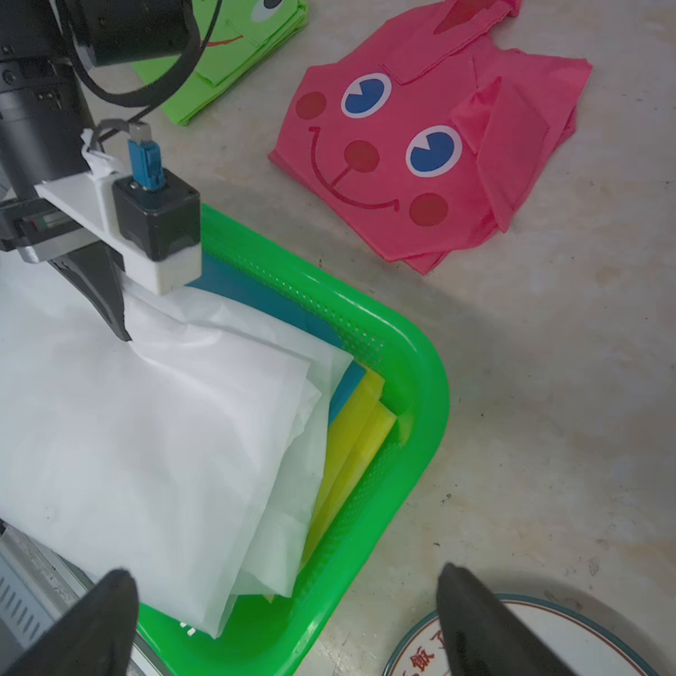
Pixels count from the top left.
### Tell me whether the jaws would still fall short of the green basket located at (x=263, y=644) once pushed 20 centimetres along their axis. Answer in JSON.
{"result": false}

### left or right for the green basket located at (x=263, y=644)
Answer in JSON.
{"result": "left"}

